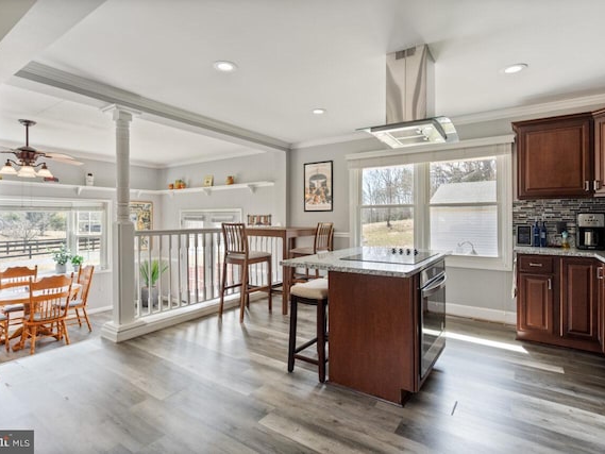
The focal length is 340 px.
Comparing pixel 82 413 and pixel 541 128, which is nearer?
pixel 82 413

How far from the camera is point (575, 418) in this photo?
6.49 ft

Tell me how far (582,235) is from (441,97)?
189cm

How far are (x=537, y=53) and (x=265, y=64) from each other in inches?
79.3

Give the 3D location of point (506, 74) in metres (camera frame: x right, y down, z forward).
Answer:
(1.71, -1.28, 2.83)

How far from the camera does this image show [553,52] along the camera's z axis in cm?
244

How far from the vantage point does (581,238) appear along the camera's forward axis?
10.6ft

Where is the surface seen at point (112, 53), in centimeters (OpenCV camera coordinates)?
(-138, -126, 243)

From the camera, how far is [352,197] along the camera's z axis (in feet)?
15.5

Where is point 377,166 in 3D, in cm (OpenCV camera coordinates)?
(100, -80, 446)

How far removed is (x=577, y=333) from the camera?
9.69ft

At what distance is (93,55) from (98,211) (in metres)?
4.81

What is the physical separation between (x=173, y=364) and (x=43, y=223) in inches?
188

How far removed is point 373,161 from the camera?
14.7 feet

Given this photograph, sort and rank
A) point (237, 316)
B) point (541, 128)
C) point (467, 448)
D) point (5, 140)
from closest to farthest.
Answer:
point (467, 448)
point (541, 128)
point (237, 316)
point (5, 140)

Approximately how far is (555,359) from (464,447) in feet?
5.42

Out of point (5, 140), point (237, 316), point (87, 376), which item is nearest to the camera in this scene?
point (87, 376)

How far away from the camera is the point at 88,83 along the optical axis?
288cm

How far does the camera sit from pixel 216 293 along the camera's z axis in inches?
194

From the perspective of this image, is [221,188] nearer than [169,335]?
No

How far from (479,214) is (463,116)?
115cm

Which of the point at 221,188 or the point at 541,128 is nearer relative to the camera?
the point at 541,128

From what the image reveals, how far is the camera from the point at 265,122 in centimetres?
421
